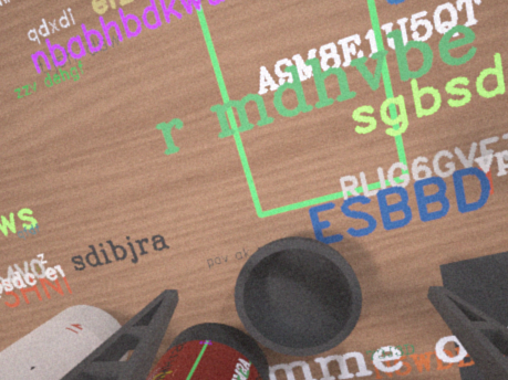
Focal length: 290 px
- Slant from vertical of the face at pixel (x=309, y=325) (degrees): 30
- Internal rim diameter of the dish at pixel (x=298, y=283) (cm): 4.7
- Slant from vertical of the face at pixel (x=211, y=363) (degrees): 0
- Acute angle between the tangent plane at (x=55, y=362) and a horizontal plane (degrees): 90
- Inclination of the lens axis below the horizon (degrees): 77
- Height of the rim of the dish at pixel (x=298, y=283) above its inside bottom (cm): 1.5
